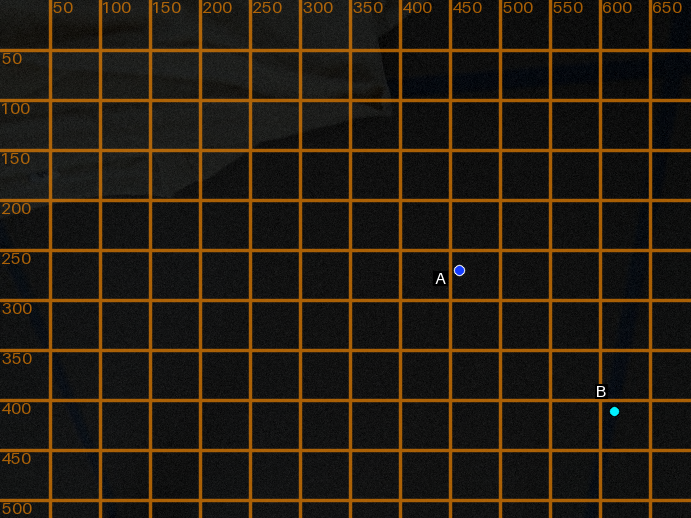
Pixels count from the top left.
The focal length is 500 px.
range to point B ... 35.0 cm.
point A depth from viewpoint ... 31.1 cm.
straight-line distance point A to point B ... 15.9 cm.
